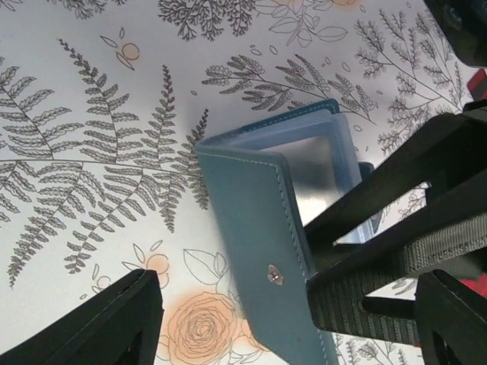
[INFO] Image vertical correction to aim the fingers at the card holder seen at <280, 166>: up
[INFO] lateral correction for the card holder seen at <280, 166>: left by 3 mm
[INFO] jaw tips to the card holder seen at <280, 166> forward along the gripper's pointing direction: 44 mm
